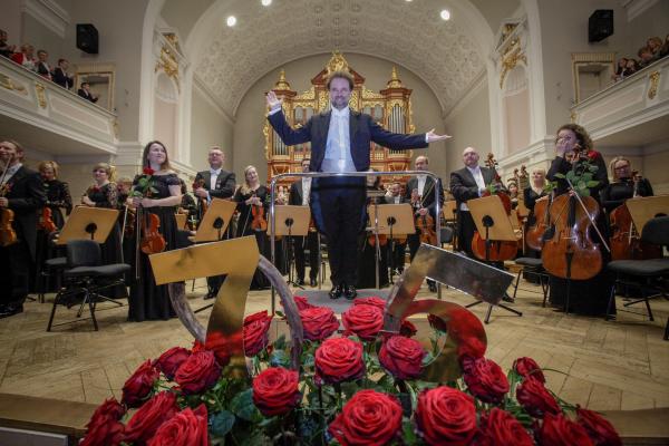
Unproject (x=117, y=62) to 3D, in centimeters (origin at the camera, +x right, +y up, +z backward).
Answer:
(-489, 361, -820)

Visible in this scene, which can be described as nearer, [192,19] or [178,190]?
[178,190]

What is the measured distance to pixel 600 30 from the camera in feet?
24.5

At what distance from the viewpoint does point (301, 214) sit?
4.25 meters

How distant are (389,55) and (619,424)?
553 inches

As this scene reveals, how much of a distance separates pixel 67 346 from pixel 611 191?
17.7 ft

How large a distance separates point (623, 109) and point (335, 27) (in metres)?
8.92

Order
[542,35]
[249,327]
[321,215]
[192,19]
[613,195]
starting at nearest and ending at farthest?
1. [249,327]
2. [321,215]
3. [613,195]
4. [542,35]
5. [192,19]

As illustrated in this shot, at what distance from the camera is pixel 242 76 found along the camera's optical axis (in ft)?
42.7

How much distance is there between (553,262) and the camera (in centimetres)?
285

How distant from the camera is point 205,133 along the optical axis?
11359 millimetres

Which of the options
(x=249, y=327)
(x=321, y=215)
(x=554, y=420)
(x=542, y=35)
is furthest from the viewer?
(x=542, y=35)

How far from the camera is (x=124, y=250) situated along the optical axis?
15.1ft

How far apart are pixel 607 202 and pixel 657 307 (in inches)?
47.2

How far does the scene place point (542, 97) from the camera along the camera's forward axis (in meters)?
7.68

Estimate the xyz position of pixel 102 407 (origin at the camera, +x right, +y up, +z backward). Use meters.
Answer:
(-0.46, -0.37, -0.72)

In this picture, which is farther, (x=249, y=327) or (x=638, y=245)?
(x=638, y=245)

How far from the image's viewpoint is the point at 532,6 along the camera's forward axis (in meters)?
7.72

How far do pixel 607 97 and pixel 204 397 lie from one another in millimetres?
8718

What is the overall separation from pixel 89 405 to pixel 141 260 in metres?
2.08

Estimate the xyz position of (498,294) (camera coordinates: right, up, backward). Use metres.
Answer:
(0.35, -0.15, -0.78)

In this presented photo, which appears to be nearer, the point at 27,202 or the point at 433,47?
the point at 27,202

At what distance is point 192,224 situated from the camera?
5.43m
